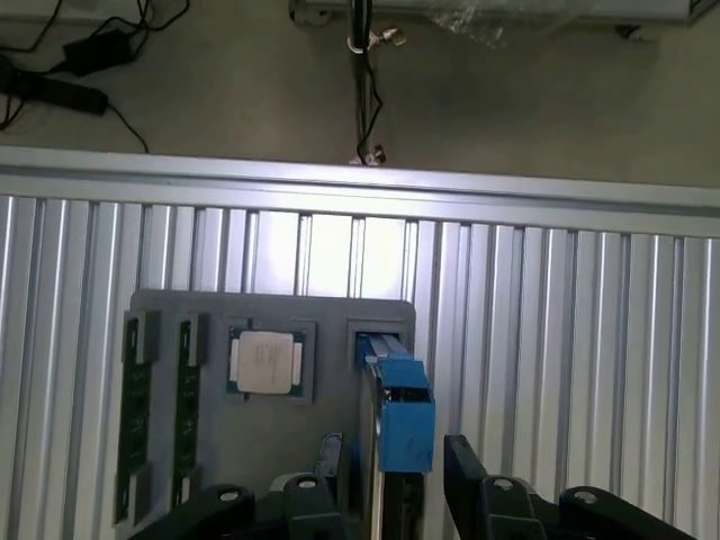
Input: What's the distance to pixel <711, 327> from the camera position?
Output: 325 millimeters
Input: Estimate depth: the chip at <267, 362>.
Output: 301 millimeters
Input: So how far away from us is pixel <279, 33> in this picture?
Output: 1204 millimeters
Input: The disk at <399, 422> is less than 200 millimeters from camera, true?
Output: Yes
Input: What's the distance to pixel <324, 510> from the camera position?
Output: 88 millimeters
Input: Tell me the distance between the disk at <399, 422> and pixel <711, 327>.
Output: 295 millimeters
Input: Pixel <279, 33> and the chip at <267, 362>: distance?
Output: 1167 millimeters
